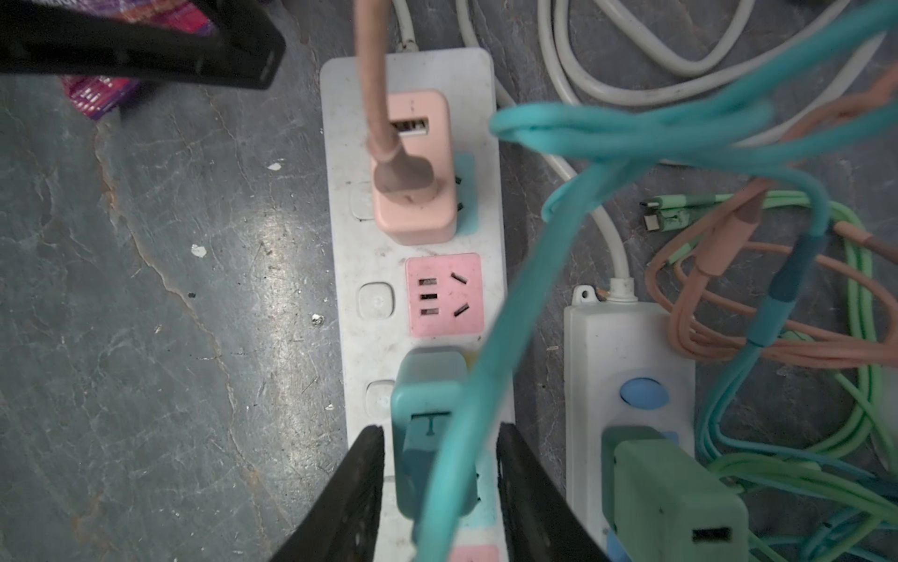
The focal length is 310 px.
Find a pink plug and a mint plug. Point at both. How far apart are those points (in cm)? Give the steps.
Pink plug: at (416, 223), depth ≈ 10.6 cm
Mint plug: at (669, 505), depth ≈ 10.2 cm
Gap across the image ≈ 12.0 cm
Depth gap = 10.6 - 10.2 = 0.4 cm
Distance = √(gap across the image² + depth gap²) = √(12.0² + 0.4²) = 12.0 cm
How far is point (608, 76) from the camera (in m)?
0.169
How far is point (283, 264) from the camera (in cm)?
17.1
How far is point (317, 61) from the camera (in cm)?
16.9
